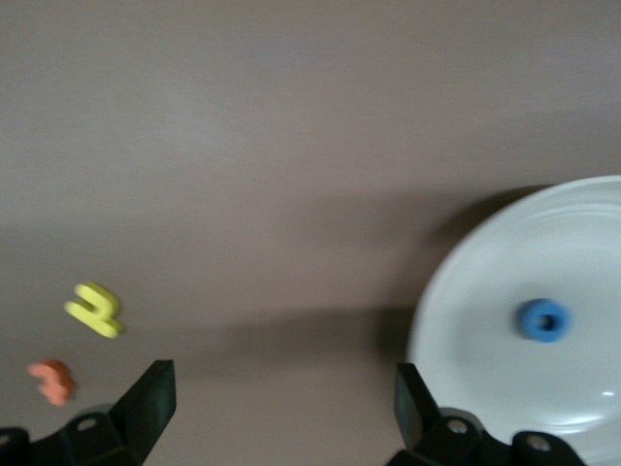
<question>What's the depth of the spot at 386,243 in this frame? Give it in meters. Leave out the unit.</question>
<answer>0.225</answer>
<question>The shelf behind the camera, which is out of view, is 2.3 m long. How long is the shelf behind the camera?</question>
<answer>2.3 m</answer>
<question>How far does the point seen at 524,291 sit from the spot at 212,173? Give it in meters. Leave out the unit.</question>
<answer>0.197</answer>
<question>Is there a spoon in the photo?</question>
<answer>No, there is no spoon in view.</answer>
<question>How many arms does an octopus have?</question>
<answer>Eight arms</answer>
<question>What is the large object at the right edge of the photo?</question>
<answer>It is a round white plate.</answer>
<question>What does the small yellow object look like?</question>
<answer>A number 4</answer>
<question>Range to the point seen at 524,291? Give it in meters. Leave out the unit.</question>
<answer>0.218</answer>
